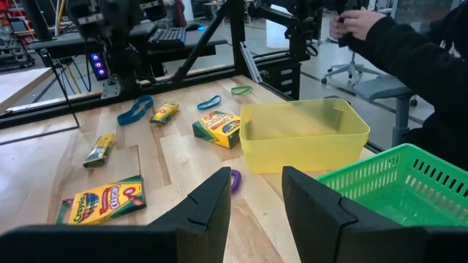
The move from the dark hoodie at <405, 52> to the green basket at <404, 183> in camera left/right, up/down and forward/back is 10 cm to the left, 22 cm down and 13 cm back.
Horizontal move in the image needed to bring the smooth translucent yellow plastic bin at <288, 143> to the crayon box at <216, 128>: left.
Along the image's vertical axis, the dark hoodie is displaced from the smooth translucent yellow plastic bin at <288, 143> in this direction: up.
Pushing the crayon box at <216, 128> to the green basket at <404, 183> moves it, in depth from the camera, closer
